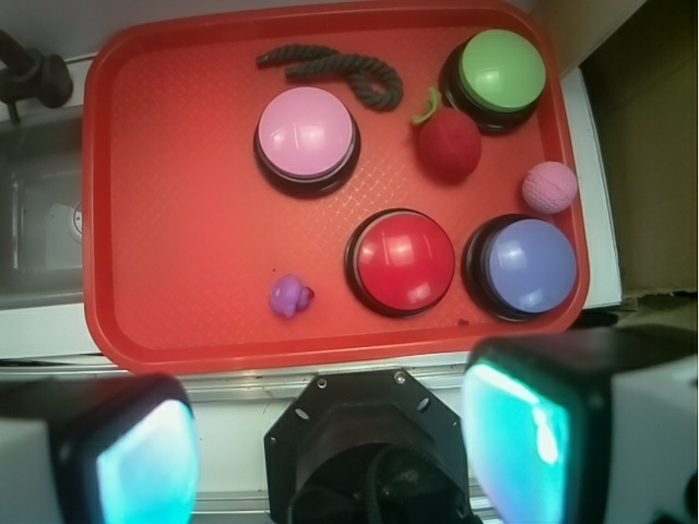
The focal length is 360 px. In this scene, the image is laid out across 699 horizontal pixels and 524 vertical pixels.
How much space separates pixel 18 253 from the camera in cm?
29.5

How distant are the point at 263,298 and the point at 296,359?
0.182 ft

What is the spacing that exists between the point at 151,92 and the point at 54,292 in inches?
7.51

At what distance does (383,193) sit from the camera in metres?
0.298

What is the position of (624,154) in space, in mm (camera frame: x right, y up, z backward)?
(264, 102, -303)

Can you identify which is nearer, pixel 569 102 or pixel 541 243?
pixel 541 243

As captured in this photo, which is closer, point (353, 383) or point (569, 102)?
point (353, 383)

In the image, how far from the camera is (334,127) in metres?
0.267

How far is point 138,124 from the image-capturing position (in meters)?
0.299

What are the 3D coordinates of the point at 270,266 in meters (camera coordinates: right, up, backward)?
(-0.050, 0.000, -0.292)

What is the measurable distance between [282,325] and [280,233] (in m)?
0.075

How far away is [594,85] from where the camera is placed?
32.2cm

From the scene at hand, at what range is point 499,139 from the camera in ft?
1.002

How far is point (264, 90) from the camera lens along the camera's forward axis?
0.995 feet

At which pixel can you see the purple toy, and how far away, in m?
[288,295], 0.267 m

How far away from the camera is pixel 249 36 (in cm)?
30.5

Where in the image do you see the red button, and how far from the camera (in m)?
[401, 262], 0.264 m

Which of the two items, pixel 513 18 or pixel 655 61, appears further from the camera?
pixel 513 18

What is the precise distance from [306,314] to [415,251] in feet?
0.325
